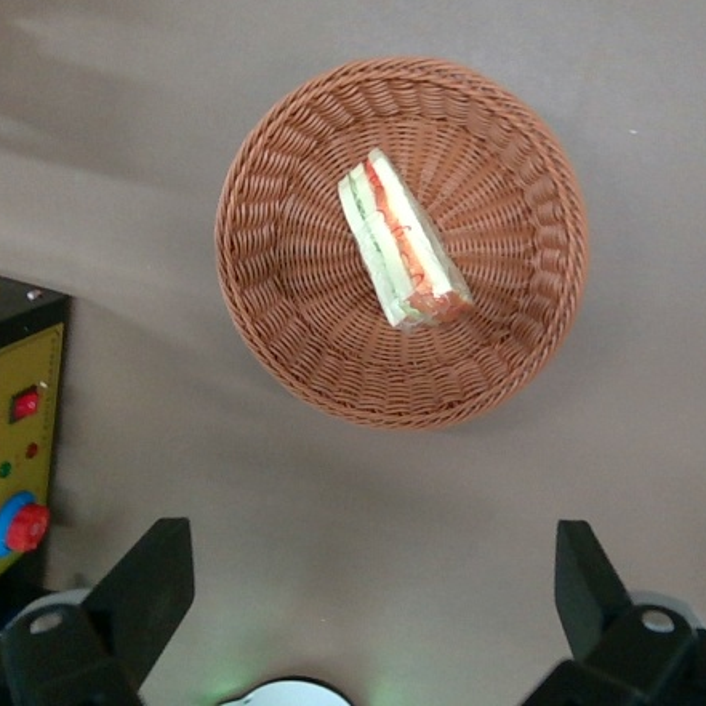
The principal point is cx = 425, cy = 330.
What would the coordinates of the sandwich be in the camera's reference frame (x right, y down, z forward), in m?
(-0.021, -0.062, 0.446)
